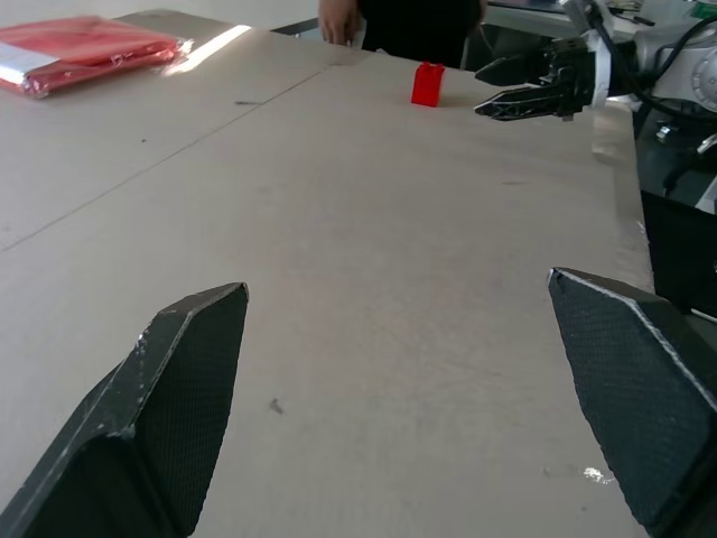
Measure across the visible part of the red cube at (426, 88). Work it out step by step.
True size: about 4.7 cm
Edges: (423, 106), (431, 64)
Apparent size = sqrt((431 - 423)^2 + (106 - 64)^2) = 43 px
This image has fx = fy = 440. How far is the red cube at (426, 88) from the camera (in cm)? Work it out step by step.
Depth = focal length * true size / apparent size = 440 * 4.7 / 43 = 48.1 cm
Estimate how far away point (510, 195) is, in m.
0.374
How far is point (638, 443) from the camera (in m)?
0.071
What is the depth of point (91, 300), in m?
0.256
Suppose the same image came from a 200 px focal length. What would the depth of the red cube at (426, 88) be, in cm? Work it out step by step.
Depth = focal length * true size / apparent size = 200 * 4.7 / 43 = 21.9 cm
